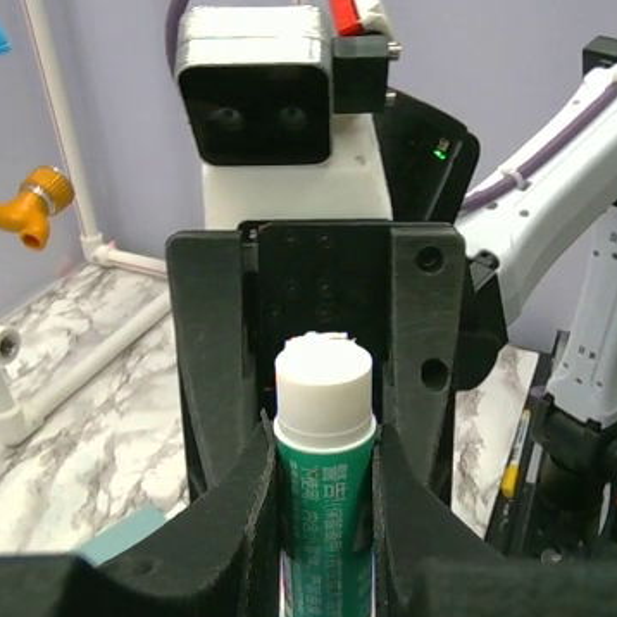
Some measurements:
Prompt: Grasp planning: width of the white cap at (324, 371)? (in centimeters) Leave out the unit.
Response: 1.7

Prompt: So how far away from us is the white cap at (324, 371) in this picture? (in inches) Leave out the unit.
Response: 4.7

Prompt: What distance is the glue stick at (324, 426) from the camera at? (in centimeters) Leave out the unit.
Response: 11.9

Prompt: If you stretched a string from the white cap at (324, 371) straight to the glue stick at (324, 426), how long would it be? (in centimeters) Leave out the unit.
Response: 1.0

